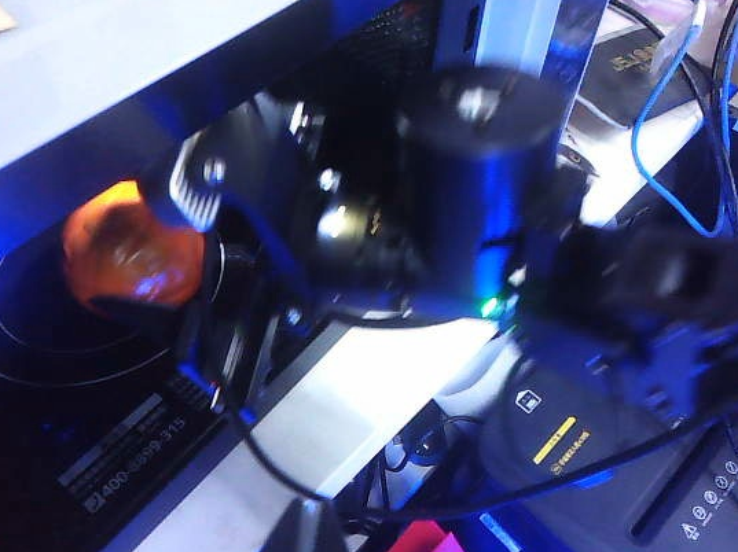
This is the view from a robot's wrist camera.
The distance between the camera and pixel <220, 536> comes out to thirty-three centimetres.
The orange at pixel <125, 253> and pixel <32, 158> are fifteen centimetres apart.
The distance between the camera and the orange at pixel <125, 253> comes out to twenty-eight centimetres.
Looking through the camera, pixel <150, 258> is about twenty-eight centimetres away.
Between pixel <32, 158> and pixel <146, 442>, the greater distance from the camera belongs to pixel <146, 442>.
